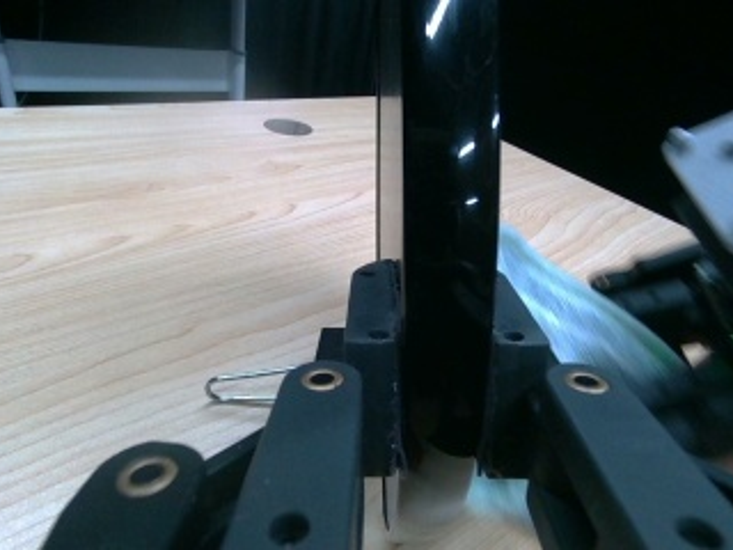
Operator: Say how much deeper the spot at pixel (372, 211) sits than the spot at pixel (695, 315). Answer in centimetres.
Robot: 20.9 centimeters more distance.
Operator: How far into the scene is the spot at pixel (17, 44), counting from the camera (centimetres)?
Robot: Approximately 140.3 centimeters.
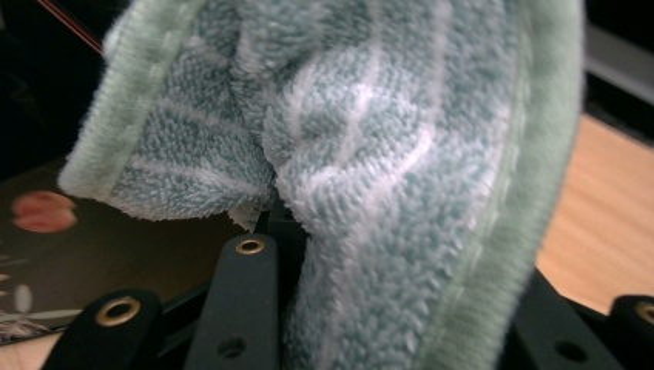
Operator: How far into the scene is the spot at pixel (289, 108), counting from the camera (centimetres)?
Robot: Approximately 7.5 centimeters.
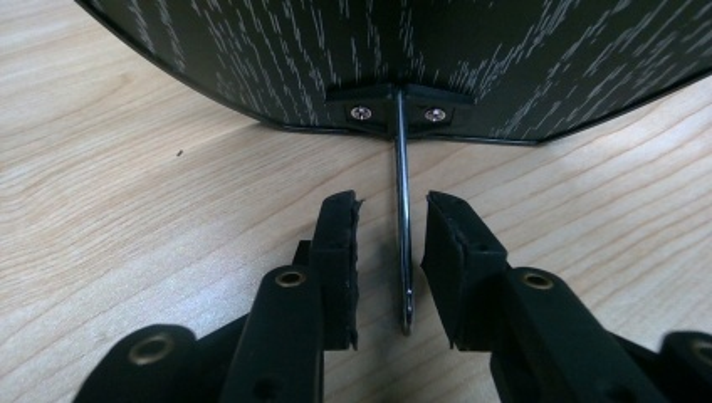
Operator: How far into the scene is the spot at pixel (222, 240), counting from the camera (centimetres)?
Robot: Approximately 11.8 centimeters.
